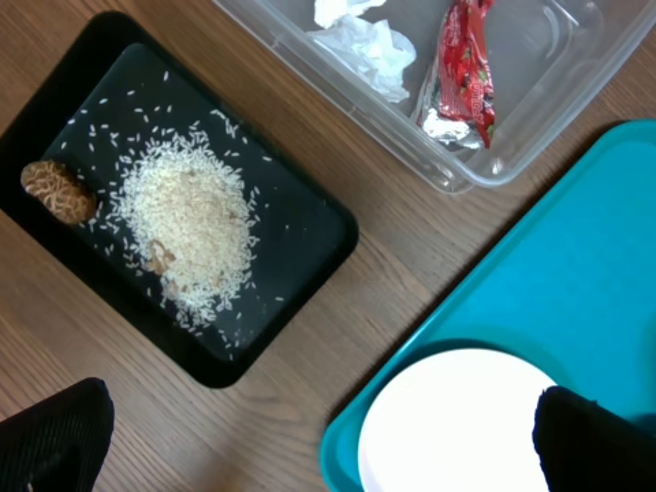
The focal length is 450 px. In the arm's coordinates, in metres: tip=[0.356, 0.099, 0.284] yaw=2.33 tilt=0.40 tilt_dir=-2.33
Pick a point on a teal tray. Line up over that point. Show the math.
Teal tray: at (632, 250)
Spot straight below the gripper: (332, 267)
Error right in the image ≈ 0.251 m
Error up in the image ≈ 0.016 m
Image right, in the arm's axes = (cos(yaw), sin(yaw)) = (cos(2.33), sin(2.33)) = (-0.688, 0.725)
Image up, in the arm's axes = (-sin(yaw), cos(yaw)) = (-0.725, -0.688)
Move = error right · image right + error up · image up = 0.251 · (-0.688, 0.725) + 0.016 · (-0.725, -0.688) = (-0.184, 0.171) m
Target = tip + move = (0.356, 0.099) + (-0.184, 0.171) = (0.172, 0.270) m
Distance to move = √((-0.184)² + 0.171²) = 0.251 m
Lined up to begin with (within 0.02 m)? 0.251 ≥ 0.02, so no
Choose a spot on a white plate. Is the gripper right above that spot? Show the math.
White plate: at (447, 432)
Spot straight below the gripper: (332, 267)
Error right in the image ≈ 0.101 m
Error up in the image ≈ -0.146 m
Image right, in the arm's axes = (cos(yaw), sin(yaw)) = (cos(2.33), sin(2.33)) = (-0.688, 0.725)
Image up, in the arm's axes = (-sin(yaw), cos(yaw)) = (-0.725, -0.688)
Move = error right · image right + error up · image up = 0.101 · (-0.688, 0.725) + (-0.146) · (-0.725, -0.688) = (0.036, 0.174) m
Target = tip + move = (0.356, 0.099) + (0.036, 0.174) = (0.392, 0.273) m
Distance to move = √(0.036² + 0.174²) = 0.178 m
Lined up (within 0.02 m)? 0.178 ≥ 0.02, so no
